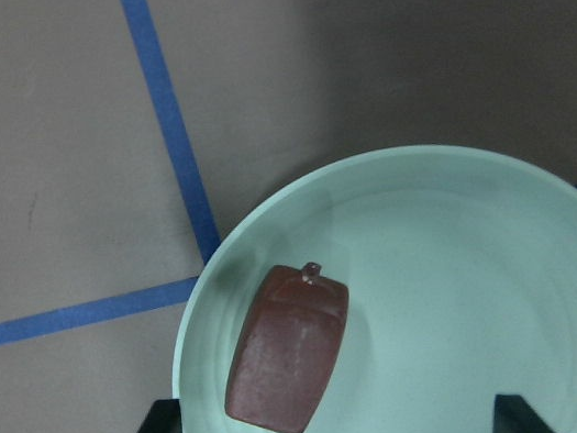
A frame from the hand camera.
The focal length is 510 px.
- Say whether the surface at (239, 30) is located less than 11 in from the camera that shot this. Write 1 for yes and 0 for no.
- 1
- Determine the distance from the surface at (566, 208) to the surface at (30, 358). Measure in inches. Tell me briefly.
- approx 9.1 in
- What distance is the surface at (2, 135) from the camera at? Measure in inches. Tell me briefly.
- Maybe 8.3 in.
- From the surface at (353, 309), how far is the surface at (2, 135)? Measure in inches. Tell me briefly.
- Straight line: 6.4 in.
- Please compare the surface at (30, 358) and the surface at (566, 208) and say which is nearer to the camera. Answer in a sentence.
- The surface at (566, 208) is the nearer one.
- i need the depth for the surface at (353, 309)
Measure in inches. Answer in a sentence.
- That's 8.5 in.
- From where this photo was taken, how far away is the surface at (84, 44)? Measure in inches. Answer in a sentence.
- Its depth is about 8.1 in.
